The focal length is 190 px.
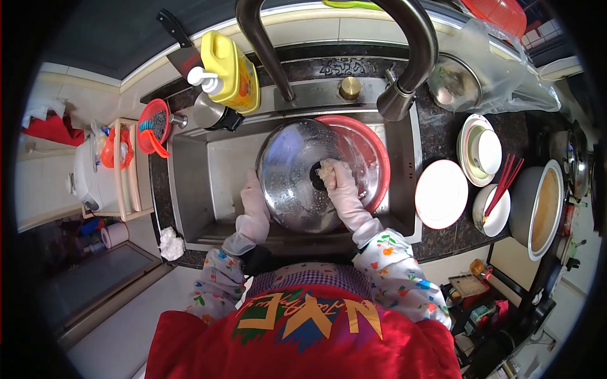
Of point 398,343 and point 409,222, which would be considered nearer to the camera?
point 398,343

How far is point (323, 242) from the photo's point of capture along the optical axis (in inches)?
19.68

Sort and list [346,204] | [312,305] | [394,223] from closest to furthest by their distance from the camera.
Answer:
[312,305]
[346,204]
[394,223]

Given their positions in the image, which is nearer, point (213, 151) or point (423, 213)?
point (423, 213)

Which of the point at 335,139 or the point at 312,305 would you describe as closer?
the point at 312,305

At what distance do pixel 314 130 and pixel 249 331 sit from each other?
1.497 feet

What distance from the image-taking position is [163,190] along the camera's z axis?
50.8 cm

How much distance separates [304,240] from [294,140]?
259mm

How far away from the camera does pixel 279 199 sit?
1.438ft

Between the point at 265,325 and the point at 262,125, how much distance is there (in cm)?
58.9

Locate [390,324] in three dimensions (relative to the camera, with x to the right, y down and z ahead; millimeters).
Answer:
(99, 170, 184)

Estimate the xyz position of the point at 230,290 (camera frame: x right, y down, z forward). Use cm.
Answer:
(-16.6, 21.0, 33.4)

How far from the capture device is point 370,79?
1.399 ft

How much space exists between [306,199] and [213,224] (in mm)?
463

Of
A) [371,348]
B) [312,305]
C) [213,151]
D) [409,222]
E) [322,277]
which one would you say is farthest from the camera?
[213,151]

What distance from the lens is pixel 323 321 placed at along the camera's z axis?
191 millimetres

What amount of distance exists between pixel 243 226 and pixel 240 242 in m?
0.03

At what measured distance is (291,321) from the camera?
0.18 m

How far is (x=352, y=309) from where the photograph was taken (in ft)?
0.68

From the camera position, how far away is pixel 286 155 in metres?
0.44

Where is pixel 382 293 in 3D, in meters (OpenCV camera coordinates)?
(0.143, 0.213, 0.334)

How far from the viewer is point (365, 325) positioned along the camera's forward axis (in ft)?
0.59

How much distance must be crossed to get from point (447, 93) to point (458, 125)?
132mm
